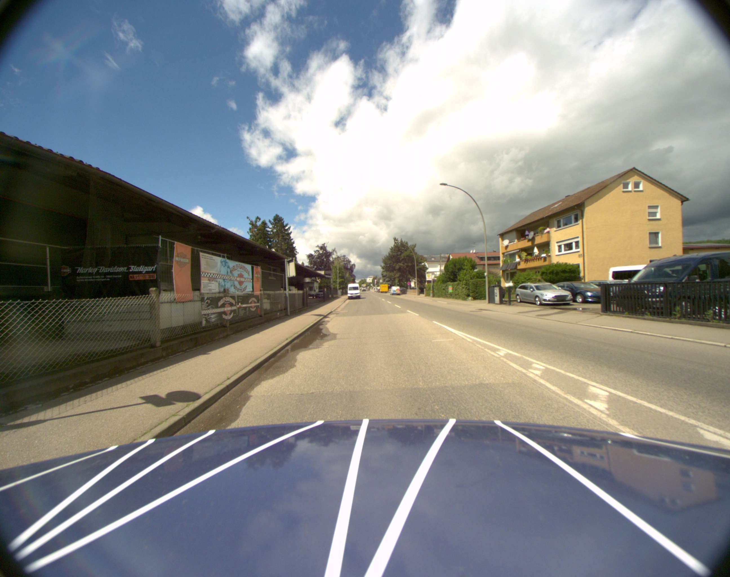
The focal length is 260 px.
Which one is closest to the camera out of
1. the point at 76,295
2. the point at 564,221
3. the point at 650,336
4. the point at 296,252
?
the point at 76,295

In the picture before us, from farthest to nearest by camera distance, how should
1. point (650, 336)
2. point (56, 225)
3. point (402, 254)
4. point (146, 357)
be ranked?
point (402, 254)
point (56, 225)
point (650, 336)
point (146, 357)

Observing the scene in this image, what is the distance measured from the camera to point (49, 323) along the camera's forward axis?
25.9 ft

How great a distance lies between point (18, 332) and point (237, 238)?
7.26 metres

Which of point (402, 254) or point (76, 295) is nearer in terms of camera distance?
point (76, 295)

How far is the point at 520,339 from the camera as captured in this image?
776cm

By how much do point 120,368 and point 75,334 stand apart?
13.2ft

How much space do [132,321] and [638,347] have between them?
13181mm

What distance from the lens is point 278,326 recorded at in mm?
11302

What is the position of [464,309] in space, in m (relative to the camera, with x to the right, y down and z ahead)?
(7.01, 1.29, 18.38)

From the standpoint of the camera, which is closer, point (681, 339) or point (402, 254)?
point (681, 339)

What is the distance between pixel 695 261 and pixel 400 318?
39.2 feet

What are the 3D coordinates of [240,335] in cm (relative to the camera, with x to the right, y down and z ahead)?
(-449, 158, 917)

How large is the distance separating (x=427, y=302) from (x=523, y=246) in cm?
1783

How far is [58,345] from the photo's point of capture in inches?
271

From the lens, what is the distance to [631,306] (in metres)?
10.2

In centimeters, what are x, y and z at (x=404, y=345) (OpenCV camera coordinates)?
(110, 158, 748)

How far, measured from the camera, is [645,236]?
25.2 m

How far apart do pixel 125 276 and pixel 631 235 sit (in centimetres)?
3764

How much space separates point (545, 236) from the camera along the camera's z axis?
30141mm

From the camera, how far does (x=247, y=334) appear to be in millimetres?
9348

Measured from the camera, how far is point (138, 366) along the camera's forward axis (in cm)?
500

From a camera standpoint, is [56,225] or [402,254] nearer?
[56,225]
